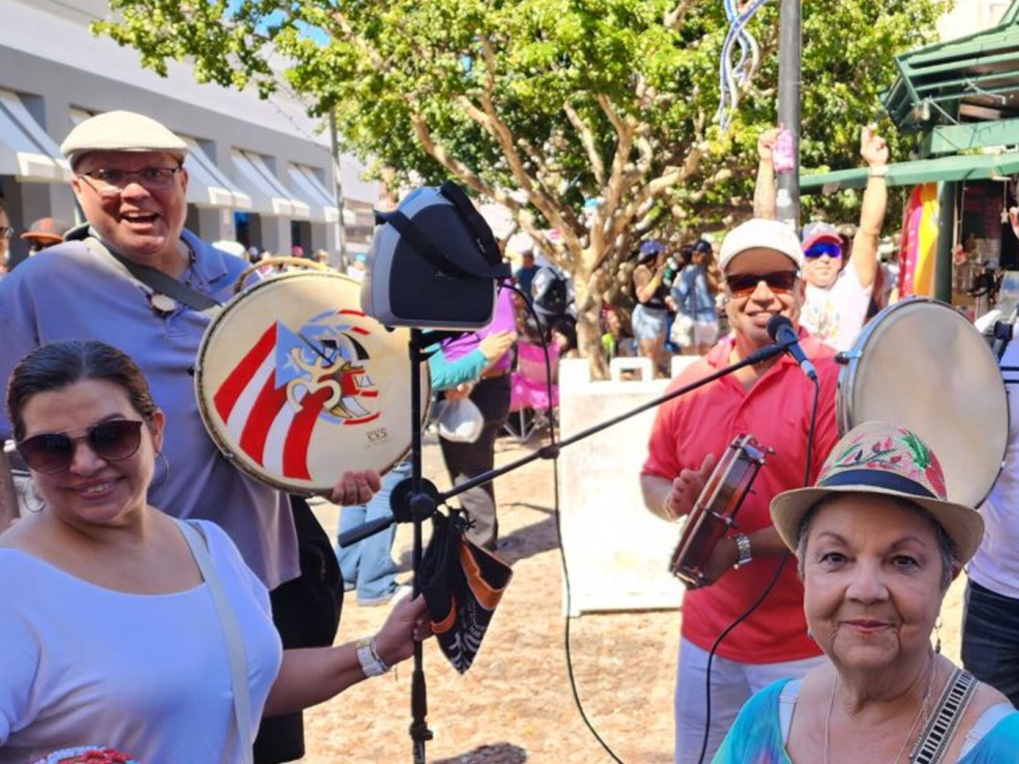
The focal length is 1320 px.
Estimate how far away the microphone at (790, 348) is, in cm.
308.4
